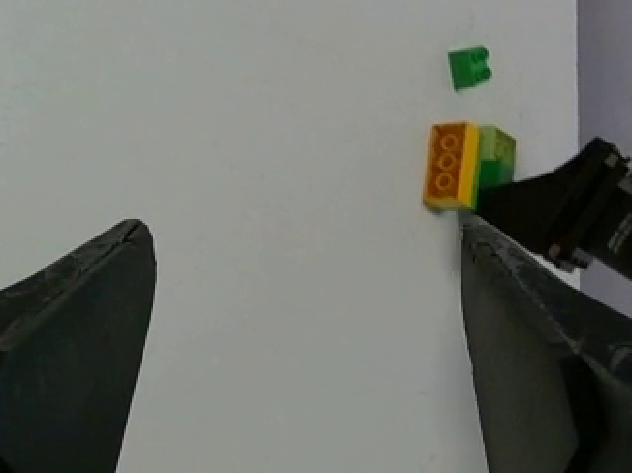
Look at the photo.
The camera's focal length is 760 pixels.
the orange lego @ (452, 142) maximum length - 2.7 inches
the orange lego @ (452, 142) depth - 23.4 inches
width (the orange lego @ (452, 142)) - 1.5 inches
